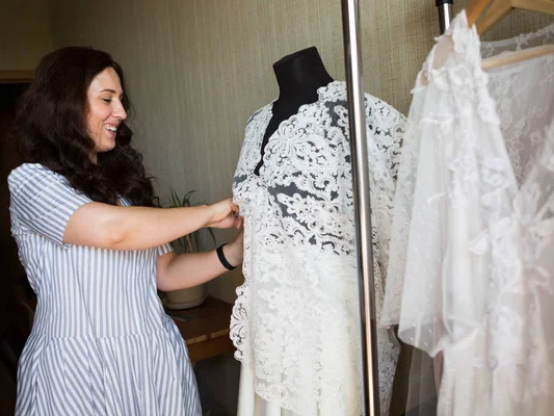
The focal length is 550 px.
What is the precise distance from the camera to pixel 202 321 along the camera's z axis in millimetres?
2001

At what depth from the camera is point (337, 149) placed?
3.43 feet

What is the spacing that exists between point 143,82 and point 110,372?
1668mm

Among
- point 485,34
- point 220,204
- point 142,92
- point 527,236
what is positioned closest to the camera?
point 527,236

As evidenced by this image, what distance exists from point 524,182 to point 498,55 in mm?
198

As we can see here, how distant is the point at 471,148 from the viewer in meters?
0.73

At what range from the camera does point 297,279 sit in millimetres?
1077

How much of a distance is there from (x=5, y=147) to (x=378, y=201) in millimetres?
4038

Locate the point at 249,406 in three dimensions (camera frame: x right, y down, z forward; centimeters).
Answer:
(-6, 44, 121)

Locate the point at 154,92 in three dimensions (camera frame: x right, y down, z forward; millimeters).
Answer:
(-556, -526, 2506)

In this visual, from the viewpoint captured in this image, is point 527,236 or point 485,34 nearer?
point 527,236

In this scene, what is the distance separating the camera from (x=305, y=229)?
1.05 meters

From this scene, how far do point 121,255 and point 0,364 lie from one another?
343 centimetres

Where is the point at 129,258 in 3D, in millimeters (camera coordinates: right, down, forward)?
(-348, 119, 1305)

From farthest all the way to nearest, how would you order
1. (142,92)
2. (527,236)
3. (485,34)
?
(142,92), (485,34), (527,236)

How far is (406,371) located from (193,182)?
49.9 inches

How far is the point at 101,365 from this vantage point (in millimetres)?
1251

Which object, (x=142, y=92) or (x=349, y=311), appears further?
(x=142, y=92)

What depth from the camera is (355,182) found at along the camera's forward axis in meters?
0.88

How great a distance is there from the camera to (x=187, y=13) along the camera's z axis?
212cm

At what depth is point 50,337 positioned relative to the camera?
4.13ft

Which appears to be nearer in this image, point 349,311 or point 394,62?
point 349,311

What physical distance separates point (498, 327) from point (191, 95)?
1689 millimetres
